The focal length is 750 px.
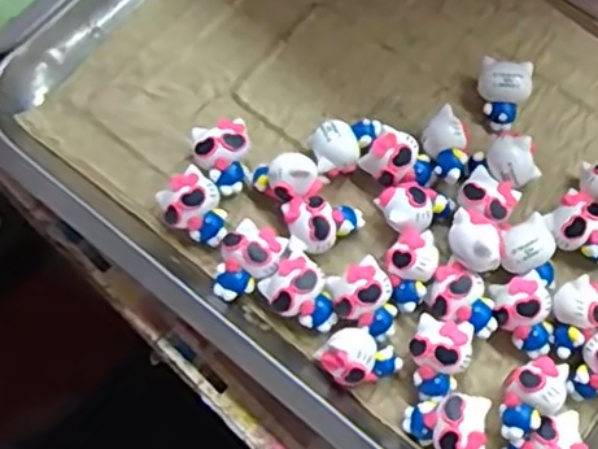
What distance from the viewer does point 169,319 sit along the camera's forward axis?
0.352 metres

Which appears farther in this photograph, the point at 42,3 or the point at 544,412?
the point at 42,3

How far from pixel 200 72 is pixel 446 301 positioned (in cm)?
17.3

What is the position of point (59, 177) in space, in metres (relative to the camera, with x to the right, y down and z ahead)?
(-0.109, -0.023, 0.377)

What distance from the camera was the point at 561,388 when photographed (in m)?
0.292

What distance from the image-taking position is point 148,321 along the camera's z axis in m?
0.355

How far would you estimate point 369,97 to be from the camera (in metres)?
0.372

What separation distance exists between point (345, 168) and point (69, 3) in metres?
0.167

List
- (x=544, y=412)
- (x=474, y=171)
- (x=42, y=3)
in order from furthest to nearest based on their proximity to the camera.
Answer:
(x=42, y=3), (x=474, y=171), (x=544, y=412)

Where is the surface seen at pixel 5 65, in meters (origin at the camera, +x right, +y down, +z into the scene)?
(-0.137, -0.078, 0.390)

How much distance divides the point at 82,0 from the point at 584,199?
0.269 m

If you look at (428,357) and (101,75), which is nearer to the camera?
(428,357)

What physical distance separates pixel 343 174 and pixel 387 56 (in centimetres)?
7.2

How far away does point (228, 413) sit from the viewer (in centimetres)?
33.4

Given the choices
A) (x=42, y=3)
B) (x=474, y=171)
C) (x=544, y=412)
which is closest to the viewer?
(x=544, y=412)

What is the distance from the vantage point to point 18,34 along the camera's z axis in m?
0.392

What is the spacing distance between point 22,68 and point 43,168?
0.056 metres

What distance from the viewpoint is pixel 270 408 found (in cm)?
33.2

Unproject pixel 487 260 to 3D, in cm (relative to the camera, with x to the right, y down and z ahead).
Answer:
(8.0, 1.5, 30.8)

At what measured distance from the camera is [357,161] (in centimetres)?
34.9

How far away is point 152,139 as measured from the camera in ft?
1.257

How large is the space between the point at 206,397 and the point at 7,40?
7.82 inches
